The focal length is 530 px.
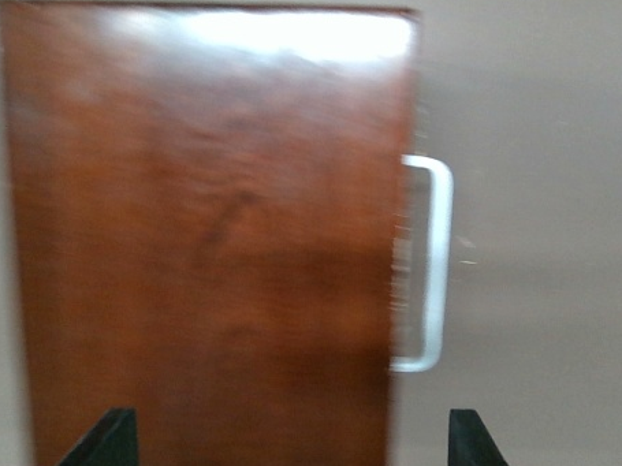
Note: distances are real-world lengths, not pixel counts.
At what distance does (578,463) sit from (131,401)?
50.4cm

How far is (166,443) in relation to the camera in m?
0.372

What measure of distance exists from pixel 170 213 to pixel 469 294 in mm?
346

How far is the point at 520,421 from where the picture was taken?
58.3 cm

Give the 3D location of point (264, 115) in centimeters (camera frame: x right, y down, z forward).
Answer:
(-2.8, -7.2, 32.6)

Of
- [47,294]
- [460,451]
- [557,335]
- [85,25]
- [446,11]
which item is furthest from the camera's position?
[557,335]

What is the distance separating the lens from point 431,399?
22.91 inches

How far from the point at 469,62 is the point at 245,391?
1.218 ft

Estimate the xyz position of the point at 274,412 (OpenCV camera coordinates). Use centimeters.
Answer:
(-2.5, 12.2, 36.4)

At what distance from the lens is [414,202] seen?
540 millimetres

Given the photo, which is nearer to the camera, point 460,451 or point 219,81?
point 460,451

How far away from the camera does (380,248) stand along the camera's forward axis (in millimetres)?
337

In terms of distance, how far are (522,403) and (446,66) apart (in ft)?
1.224

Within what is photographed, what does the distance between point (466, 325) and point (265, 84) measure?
364 mm

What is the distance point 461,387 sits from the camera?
1.896 ft

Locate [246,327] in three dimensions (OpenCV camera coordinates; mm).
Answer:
(-42, 62, 353)

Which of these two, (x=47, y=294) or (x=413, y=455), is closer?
(x=47, y=294)

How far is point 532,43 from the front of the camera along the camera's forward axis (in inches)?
19.87

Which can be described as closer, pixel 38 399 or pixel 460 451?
pixel 460 451

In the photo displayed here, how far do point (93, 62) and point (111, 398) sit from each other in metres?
0.222

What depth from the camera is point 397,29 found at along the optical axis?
0.313 metres

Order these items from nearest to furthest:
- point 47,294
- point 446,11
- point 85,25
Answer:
1. point 85,25
2. point 47,294
3. point 446,11

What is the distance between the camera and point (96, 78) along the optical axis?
1.071ft
